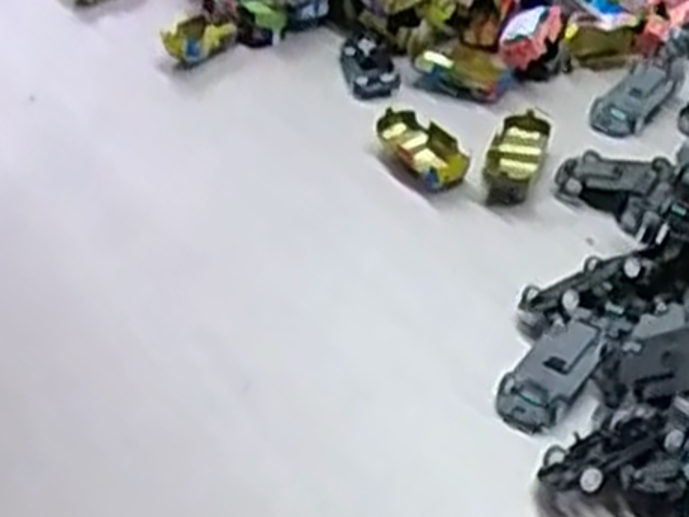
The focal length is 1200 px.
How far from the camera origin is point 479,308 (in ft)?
1.81

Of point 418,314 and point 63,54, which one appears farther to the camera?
point 63,54

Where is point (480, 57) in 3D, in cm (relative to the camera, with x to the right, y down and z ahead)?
(8.1, -11.9, 71.6)

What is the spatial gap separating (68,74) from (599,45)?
31.0cm

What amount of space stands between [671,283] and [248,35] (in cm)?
32.9

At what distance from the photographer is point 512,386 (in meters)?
0.50

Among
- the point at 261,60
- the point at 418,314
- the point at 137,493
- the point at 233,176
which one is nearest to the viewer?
the point at 137,493

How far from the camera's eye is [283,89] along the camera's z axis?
712 mm

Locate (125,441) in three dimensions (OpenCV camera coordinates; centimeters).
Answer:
(-8.7, 7.3, 48.0)

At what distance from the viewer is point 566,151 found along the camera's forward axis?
0.63 meters

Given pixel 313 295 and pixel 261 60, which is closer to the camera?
pixel 313 295

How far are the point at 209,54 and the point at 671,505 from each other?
41.6cm

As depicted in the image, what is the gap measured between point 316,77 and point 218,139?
0.278ft

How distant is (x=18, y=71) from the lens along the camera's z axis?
0.71 meters

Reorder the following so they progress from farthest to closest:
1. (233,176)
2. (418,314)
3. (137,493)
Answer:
(233,176) → (418,314) → (137,493)

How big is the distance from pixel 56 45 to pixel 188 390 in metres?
0.33

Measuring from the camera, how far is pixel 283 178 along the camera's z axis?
0.64 metres

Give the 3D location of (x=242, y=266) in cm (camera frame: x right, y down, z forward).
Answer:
(-4.9, 0.4, 58.1)

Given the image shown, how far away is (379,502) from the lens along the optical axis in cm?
46.4

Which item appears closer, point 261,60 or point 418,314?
point 418,314

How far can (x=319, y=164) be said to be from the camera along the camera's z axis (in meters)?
0.65

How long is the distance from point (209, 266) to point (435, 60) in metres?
0.21

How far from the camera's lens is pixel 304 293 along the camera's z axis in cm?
56.6
